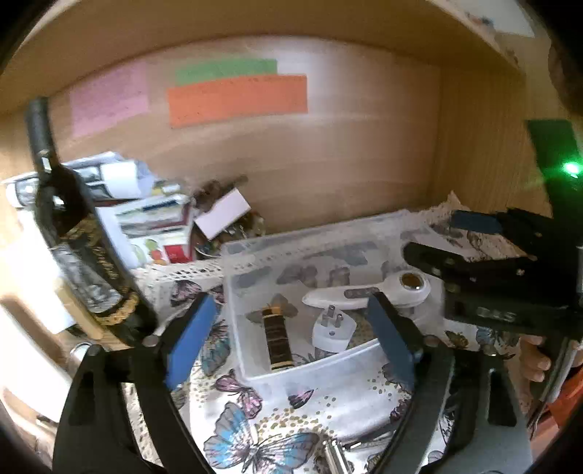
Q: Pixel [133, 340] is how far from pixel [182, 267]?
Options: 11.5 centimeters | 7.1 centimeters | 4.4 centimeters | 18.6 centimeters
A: 11.5 centimeters
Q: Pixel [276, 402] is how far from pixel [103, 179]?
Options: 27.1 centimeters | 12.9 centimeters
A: 27.1 centimeters
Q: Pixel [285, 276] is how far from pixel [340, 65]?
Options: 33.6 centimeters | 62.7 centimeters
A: 33.6 centimeters
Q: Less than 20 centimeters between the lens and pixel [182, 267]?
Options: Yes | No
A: No
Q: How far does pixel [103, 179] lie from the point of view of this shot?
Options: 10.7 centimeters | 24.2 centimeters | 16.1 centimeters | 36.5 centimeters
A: 16.1 centimeters
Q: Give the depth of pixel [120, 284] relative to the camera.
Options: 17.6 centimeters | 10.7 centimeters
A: 17.6 centimeters
